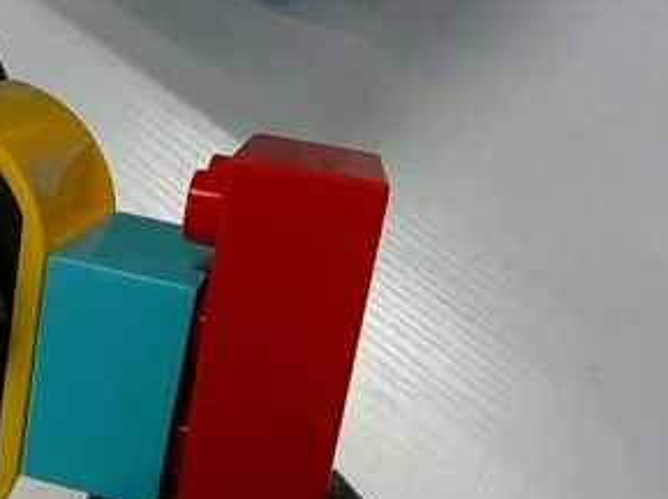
- Sliding the camera sideways to get the teal brick @ <109, 373> out of the shot quickest, which way should it move, right or left?
A: left
B: right
- B
- Is the horizontal gap from the teal brick @ <109, 373> to the right edge bigger than half the image width?
A: yes
B: no
- A
